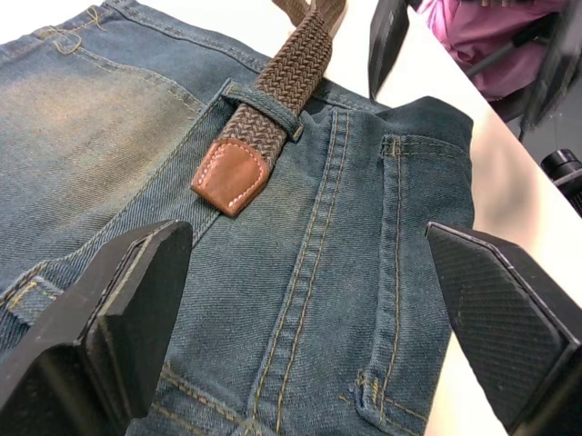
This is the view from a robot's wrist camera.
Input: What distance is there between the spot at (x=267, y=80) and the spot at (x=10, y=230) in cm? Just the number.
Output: 15.5
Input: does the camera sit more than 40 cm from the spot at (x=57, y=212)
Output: No.
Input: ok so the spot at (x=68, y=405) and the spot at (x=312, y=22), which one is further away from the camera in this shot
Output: spot at (x=312, y=22)
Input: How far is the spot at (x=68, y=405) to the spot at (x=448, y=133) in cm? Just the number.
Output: 22.7
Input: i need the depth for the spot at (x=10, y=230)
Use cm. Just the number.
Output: 16.0
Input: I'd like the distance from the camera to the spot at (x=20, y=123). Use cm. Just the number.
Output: 20.3
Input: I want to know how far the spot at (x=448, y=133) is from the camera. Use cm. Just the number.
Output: 22.0
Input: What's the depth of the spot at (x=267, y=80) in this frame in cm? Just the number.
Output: 21.7
